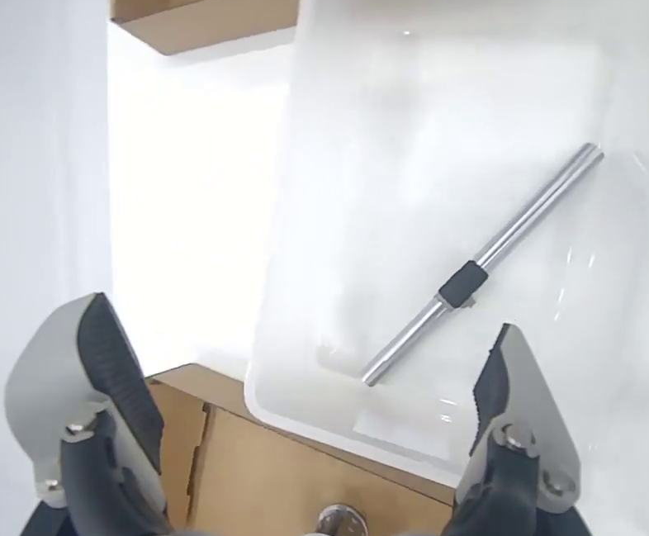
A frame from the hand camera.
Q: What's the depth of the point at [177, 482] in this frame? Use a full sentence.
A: The point at [177, 482] is at a depth of 14.6in.
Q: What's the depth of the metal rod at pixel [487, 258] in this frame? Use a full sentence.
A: The metal rod at pixel [487, 258] is at a depth of 11.5in.
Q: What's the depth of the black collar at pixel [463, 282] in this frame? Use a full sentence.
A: The black collar at pixel [463, 282] is at a depth of 11.1in.
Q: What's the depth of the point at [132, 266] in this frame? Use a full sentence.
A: The point at [132, 266] is at a depth of 15.2in.
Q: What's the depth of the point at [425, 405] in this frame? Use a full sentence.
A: The point at [425, 405] is at a depth of 12.2in.
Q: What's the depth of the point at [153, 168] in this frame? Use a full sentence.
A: The point at [153, 168] is at a depth of 14.7in.
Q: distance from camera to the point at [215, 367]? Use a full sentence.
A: From where the picture was taken, the point at [215, 367] is about 14.3in away.
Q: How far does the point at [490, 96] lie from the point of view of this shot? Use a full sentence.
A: The camera is separated from the point at [490, 96] by 11.6in.
